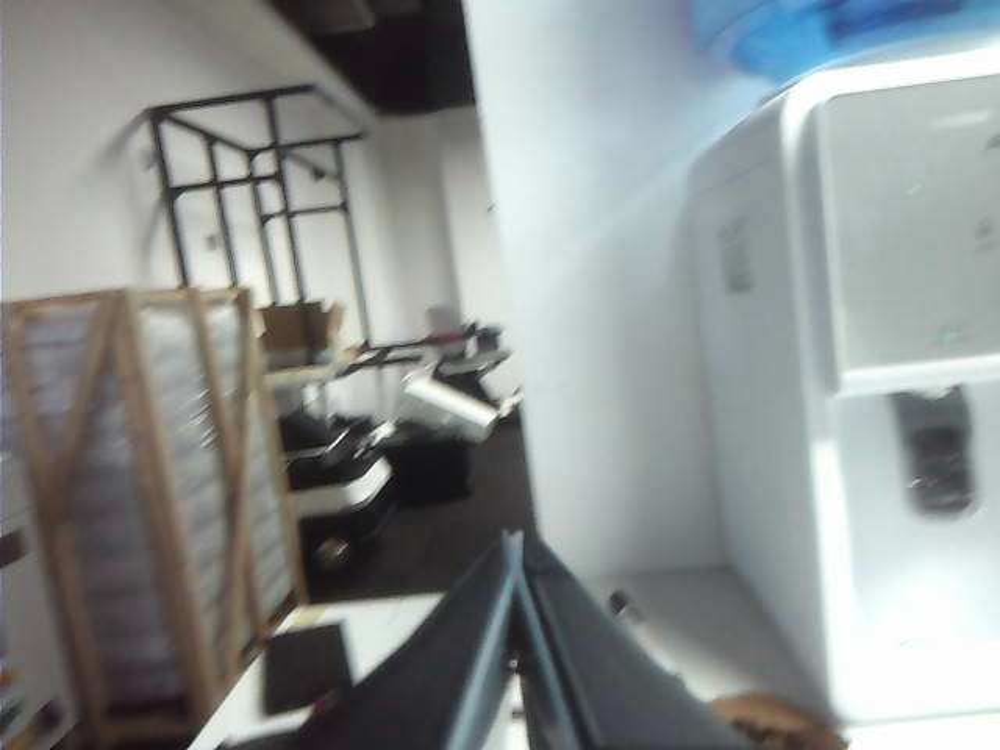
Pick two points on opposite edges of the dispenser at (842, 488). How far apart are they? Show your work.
Physical size ≈ 36.5 cm
Edges: (842, 69), (842, 717)
Apparent size = 717 - 69 = 648 px
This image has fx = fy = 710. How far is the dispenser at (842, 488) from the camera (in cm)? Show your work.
Depth = focal length * physical size / apparent size = 710 * 36.5 / 648 = 40.0 cm
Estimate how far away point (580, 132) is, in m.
0.59
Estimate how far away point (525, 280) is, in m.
0.62
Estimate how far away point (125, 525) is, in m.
1.78
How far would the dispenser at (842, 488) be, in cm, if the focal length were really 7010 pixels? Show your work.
Depth = focal length * physical size / apparent size = 7010 * 36.5 / 648 = 394.9 cm
